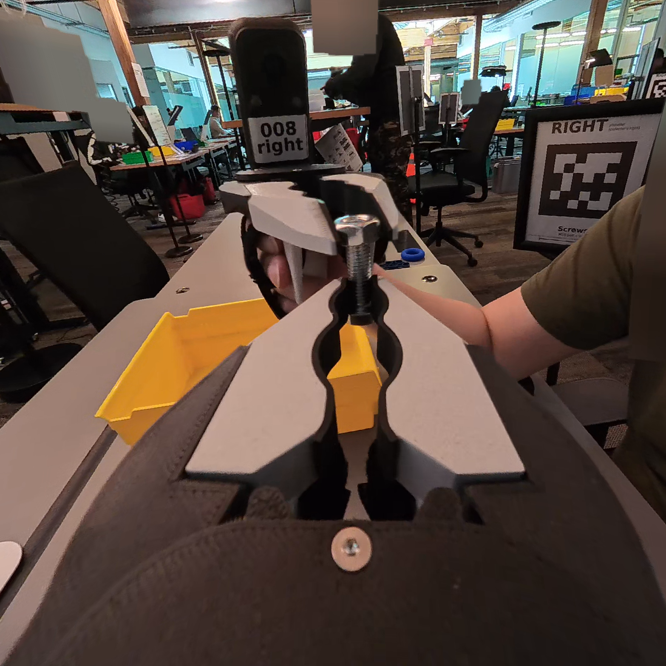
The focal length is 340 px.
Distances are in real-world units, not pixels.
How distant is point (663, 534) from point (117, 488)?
0.420 meters

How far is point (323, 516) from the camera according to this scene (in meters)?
0.350

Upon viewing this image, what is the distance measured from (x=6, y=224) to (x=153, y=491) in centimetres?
99.6

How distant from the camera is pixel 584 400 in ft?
1.797

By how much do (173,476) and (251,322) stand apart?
1.624ft

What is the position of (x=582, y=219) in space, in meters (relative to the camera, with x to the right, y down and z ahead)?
(0.550, -0.251, 0.687)

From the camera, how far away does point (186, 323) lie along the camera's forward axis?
21.36 inches

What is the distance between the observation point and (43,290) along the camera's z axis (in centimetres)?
290.2

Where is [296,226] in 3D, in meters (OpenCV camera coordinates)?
(-0.013, -0.042, 0.132)

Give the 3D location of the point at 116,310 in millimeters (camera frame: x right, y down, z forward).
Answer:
(-565, -68, 961)

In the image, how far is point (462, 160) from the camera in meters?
2.199

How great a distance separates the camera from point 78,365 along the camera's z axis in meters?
0.643

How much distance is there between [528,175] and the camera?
27.72 inches

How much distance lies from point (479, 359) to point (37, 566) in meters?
0.459

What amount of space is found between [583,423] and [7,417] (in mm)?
2174

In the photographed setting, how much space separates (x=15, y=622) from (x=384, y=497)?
32.0cm

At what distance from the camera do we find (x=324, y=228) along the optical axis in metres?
0.123

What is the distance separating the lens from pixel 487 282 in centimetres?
213.7
